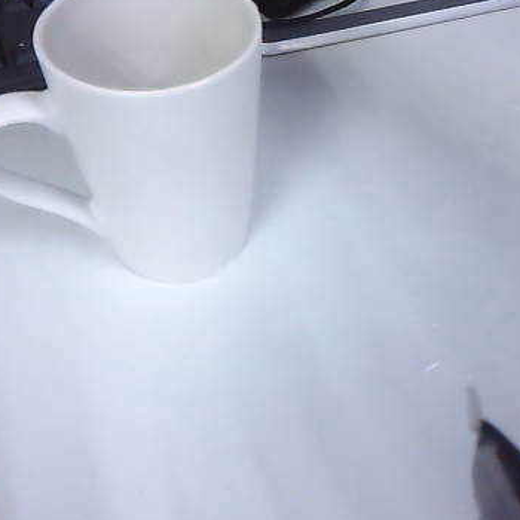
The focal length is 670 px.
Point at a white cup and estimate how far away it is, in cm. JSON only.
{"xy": [149, 51], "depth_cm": 30.5}
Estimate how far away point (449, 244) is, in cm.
34.3
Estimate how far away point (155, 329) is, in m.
0.309
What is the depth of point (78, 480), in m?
0.264
